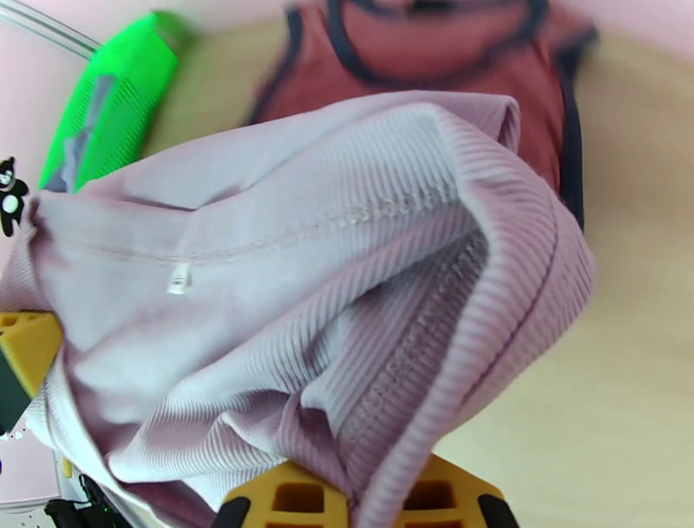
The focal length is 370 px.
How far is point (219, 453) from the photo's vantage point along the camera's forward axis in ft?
0.293

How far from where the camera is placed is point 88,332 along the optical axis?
0.423 feet

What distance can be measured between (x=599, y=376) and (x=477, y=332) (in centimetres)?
19.9

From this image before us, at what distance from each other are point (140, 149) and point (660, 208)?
0.579 m

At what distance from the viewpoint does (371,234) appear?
0.094m

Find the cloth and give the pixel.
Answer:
(304,287)

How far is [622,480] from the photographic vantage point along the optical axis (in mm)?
170

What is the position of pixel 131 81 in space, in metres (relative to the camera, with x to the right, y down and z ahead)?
(-0.294, -0.247, 0.344)

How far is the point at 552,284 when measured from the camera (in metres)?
0.068

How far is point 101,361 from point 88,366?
11mm

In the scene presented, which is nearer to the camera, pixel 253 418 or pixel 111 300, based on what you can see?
pixel 253 418

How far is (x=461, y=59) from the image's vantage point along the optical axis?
235 millimetres

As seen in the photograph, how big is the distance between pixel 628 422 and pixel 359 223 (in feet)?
0.763

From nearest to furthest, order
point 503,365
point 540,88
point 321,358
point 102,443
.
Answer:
point 503,365 → point 321,358 → point 102,443 → point 540,88

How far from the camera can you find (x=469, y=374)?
0.200ft

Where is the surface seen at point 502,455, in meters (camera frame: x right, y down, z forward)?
(0.098, 0.124, 0.212)

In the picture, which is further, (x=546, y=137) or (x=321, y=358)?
(x=546, y=137)

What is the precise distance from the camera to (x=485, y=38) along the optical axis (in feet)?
0.743
